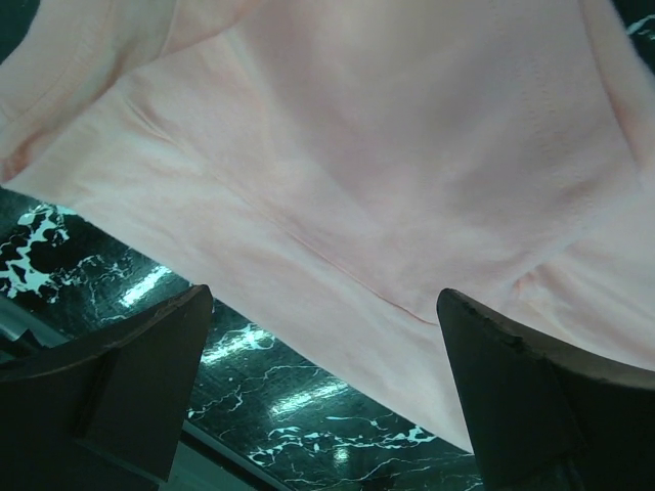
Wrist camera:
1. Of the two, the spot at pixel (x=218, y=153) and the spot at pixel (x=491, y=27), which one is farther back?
the spot at pixel (x=218, y=153)
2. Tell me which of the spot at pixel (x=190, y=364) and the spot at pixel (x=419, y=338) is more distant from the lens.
the spot at pixel (x=419, y=338)
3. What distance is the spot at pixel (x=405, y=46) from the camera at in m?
~0.155 m
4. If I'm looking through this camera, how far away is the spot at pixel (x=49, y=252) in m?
~0.258 m
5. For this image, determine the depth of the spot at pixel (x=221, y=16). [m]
~0.160 m
